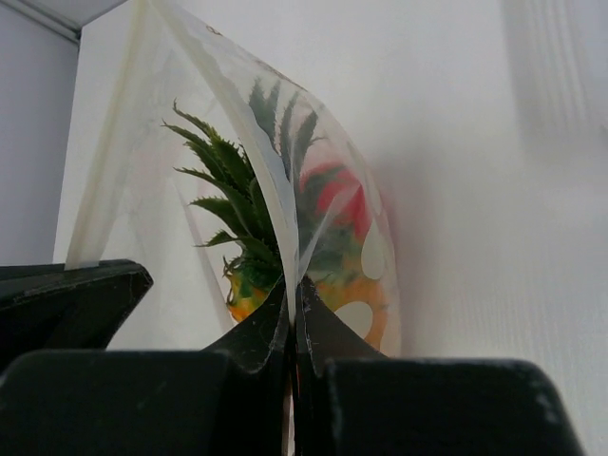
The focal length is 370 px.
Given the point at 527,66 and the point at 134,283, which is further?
the point at 527,66

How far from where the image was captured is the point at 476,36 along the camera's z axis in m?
0.311

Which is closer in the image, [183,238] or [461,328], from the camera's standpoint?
[461,328]

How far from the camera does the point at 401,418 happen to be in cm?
3.0

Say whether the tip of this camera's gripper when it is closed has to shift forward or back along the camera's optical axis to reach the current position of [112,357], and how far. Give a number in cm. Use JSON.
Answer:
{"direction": "back", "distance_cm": 11.5}

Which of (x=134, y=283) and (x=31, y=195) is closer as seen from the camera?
(x=134, y=283)

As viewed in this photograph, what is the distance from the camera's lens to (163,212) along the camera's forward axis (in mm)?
491

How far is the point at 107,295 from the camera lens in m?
0.145

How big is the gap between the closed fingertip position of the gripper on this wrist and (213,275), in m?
0.296

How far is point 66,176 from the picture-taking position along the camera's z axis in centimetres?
63.4

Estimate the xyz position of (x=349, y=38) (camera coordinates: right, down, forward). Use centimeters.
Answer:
(4.6, -19.7, 37.7)

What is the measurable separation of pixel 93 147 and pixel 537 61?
2.010 feet

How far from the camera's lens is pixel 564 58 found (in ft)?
0.902

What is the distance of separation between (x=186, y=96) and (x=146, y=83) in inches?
3.72

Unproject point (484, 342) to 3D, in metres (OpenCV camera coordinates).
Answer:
(0.134, 0.083, 0.274)

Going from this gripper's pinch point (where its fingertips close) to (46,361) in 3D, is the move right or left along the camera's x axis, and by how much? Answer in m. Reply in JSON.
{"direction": "left", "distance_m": 0.020}

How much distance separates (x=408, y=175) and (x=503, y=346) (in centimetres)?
15.4

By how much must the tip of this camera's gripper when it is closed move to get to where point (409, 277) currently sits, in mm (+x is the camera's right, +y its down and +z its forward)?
(92, 19, 161)

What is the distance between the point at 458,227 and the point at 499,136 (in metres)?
0.078

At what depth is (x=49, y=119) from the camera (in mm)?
691

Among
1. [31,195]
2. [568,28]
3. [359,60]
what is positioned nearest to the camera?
[568,28]

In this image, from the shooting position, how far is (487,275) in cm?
28.0

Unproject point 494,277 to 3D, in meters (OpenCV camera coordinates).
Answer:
(0.143, 0.035, 0.278)

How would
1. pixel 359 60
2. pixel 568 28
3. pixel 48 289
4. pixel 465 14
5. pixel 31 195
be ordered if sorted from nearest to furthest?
pixel 48 289 → pixel 568 28 → pixel 465 14 → pixel 359 60 → pixel 31 195

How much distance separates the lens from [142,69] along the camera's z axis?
56.7 centimetres

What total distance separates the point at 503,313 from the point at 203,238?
321 millimetres

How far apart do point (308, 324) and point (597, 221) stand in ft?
0.836
